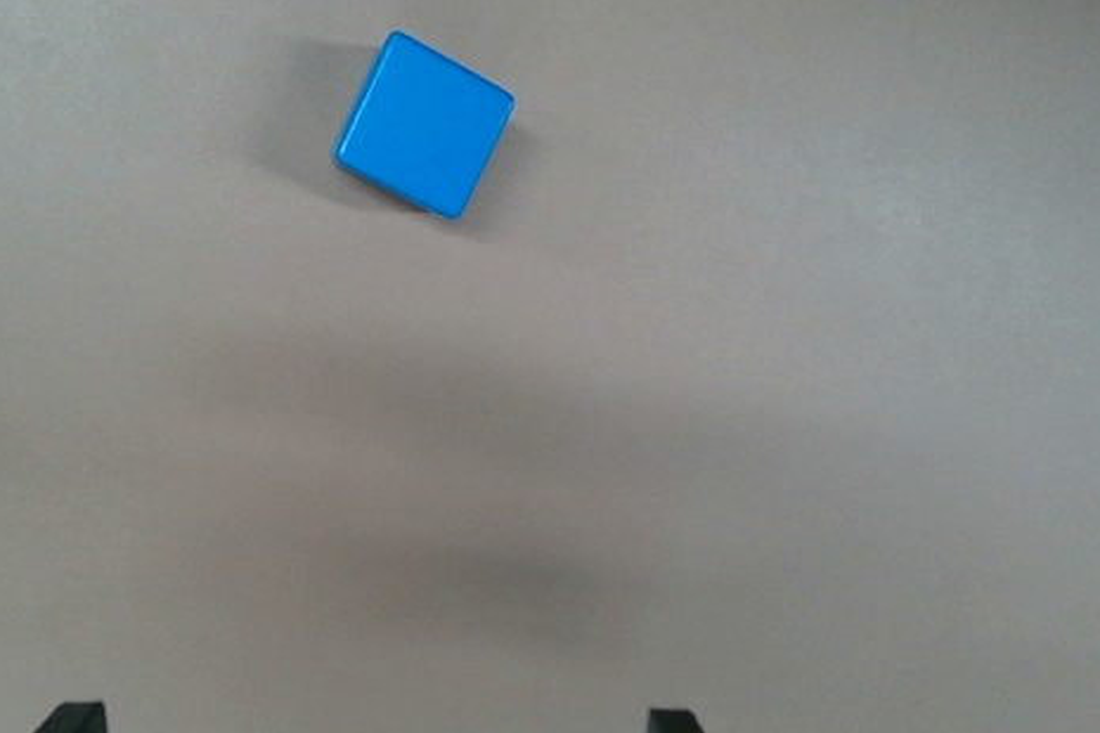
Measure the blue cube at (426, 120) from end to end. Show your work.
Actual size ≈ 5.1 cm
Endpoints: (390, 193), (456, 62)
Size in the image = √((456 − 390)² + (193 − 62)²) = 147 px
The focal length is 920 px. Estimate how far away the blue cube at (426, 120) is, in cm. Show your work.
Distance = focal length × actual size / size in the image = 920 × 5.1 / 147 = 31.9 cm
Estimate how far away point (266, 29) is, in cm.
35.0
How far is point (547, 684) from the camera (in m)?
0.442
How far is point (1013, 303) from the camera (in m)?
0.434
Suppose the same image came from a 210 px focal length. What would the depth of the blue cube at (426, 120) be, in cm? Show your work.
Distance = focal length × actual size / size in the image = 210 × 5.1 / 147 = 7.3 cm
